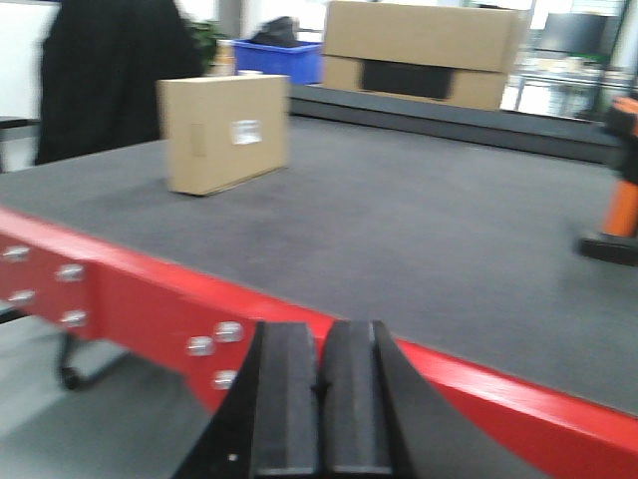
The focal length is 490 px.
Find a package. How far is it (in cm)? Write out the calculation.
Location: (224, 124)
Edge pixels: (222, 77), (228, 187)
Span in the image = √((228 − 222)² + (187 − 77)²) = 110 px
Actual span ≈ 15.9 cm
Depth = focal length × actual span ÷ span in the image = 490 × 15.9 ÷ 110 = 70.8 cm
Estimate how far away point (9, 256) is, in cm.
55.1
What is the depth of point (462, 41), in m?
1.31
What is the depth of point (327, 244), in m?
0.57
